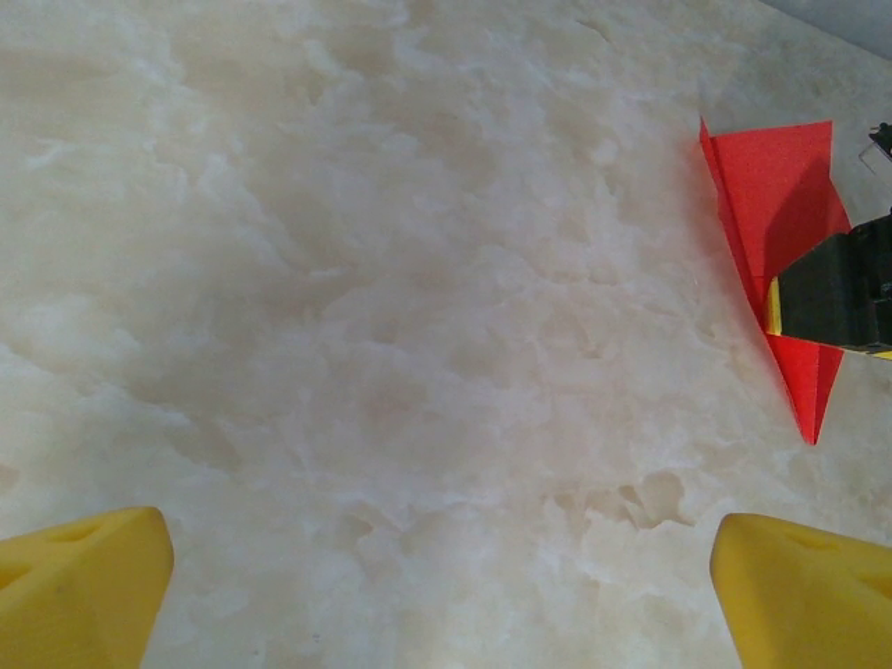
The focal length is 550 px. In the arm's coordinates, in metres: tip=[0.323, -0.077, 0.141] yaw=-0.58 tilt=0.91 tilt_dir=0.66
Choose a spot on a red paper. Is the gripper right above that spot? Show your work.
Red paper: at (778, 201)
Spot straight below the gripper: (307, 551)
Offset right in the picture: about 0.258 m
Offset up in the picture: about 0.200 m
Picture right, in the arm's axes = (cos(yaw), sin(yaw)) = (cos(-0.58), sin(-0.58)) = (0.836, -0.548)
Picture up, in the arm's axes = (-sin(yaw), cos(yaw)) = (0.548, 0.836)
Move = offset right * picture right + offset up * picture up = 0.258 * (0.836, -0.548) + 0.200 * (0.548, 0.836) = (0.325, 0.026) m
New position = tip + move = (0.323, -0.077) + (0.325, 0.026) = (0.648, -0.051) m
Length of the move = sqrt(0.325^2 + 0.026^2) = 0.326 m
Lined up (within 0.02 m)? 0.326 >= 0.02, so no
